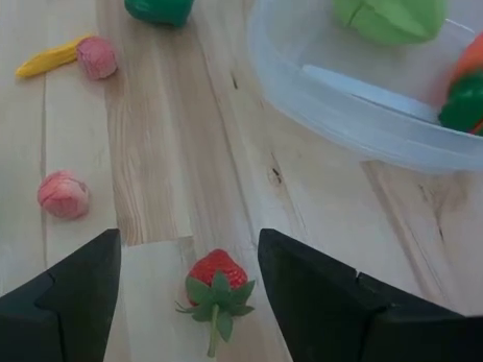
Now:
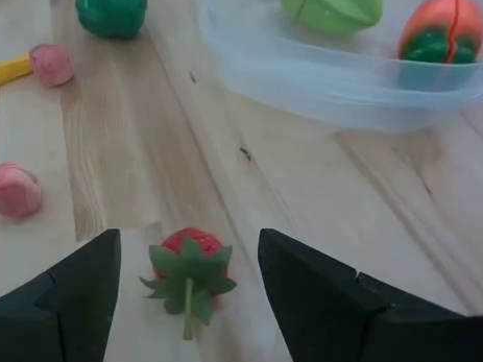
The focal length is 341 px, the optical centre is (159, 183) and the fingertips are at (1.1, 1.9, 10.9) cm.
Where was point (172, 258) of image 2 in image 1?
[204, 288]
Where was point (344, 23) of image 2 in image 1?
[398, 35]
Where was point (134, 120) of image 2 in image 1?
[174, 125]
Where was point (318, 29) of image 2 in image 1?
[370, 38]
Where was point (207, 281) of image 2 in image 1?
[230, 305]
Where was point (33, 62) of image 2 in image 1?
[80, 56]
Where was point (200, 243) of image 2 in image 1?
[229, 277]
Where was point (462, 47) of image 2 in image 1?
out of view
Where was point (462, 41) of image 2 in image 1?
out of view
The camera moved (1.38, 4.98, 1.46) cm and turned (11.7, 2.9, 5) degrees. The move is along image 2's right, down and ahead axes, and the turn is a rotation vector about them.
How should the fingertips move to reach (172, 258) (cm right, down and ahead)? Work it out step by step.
In image 1: (204, 288)
Lens distortion: small
Without the rotation = (204, 288) rotated by (-11.7, -2.9, -5) degrees = (203, 365)
Disparity in y = 365 - 258 = 107 px
Pixels from centre = 365 - 183 = 182 px
Depth = (focal length * move down - pixels from centre * move ahead) / disparity = (341 * 4.98 - 182 * 1.46) / 107 = (1698.18 - 265.72) / 107 = 1432.46 / 107 = 13.4 cm
Right of the camera = (x - centre x) * depth / focal length = (172 - 159) * 13.4 / 341 = 0.5 cm
Down from the camera = (y - centre y) * depth / focal length = (258 - 183) * 13.4 / 341 = 2.9 cm
Offset = (right, down, depth) - fingertips = (0.5, 2.9, 13.4) - (1.1, 1.9, 10.9) = (-0.6, 1.0, 2.5) cm
Between the fingers? no
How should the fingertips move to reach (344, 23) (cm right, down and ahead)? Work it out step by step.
In image 1: (398, 35)
Lens distortion: small
Without the rotation = (398, 35) rotated by (-11.7, -2.9, -5) degrees = (349, 98)
Disparity in y = 98 - 23 = 75 px
Pixels from centre = 98 - 183 = -85 px
Depth = (focal length * move down - pixels from centre * move ahead) / disparity = (341 * 4.98 - (-85) * 1.46) / 75 = (1698.18 - (-124.1)) / 75 = 1822.28 / 75 = 24.3 cm
Right of the camera: about 13.4 cm
Down from the camera: about -11.6 cm
Offset = (right, down, depth) - fingertips = (13.4, -11.6, 24.3) - (1.1, 1.9, 10.9) = (12.3, -13.5, 13.4) cm
Between the fingers? no
